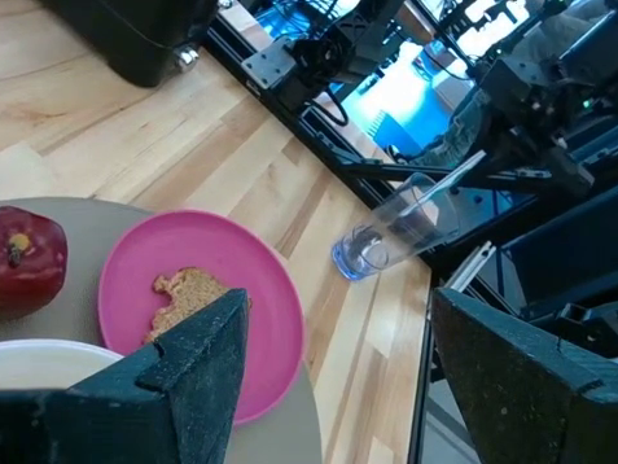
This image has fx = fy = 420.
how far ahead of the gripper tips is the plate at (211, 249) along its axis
roughly 294 mm
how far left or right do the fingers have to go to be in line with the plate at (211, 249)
103 mm to the left
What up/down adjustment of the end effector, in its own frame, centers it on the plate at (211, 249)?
102 mm down
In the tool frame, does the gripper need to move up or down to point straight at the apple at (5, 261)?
down
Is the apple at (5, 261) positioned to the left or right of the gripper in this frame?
left
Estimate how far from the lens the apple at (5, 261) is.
roughly 233 mm
